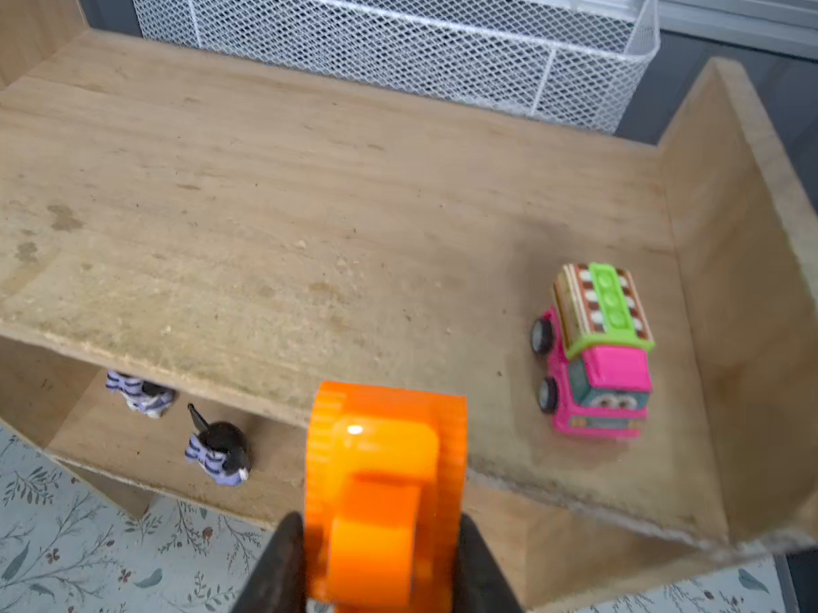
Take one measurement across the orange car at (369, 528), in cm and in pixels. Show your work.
Real size ≈ 2.7 cm
Opposite edges: (305, 524), (458, 535)
Size in pixels = √((458 − 305)² + (535 − 524)²) = 153 px
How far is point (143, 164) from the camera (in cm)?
22.8
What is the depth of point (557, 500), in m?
0.15
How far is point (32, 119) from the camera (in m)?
0.24
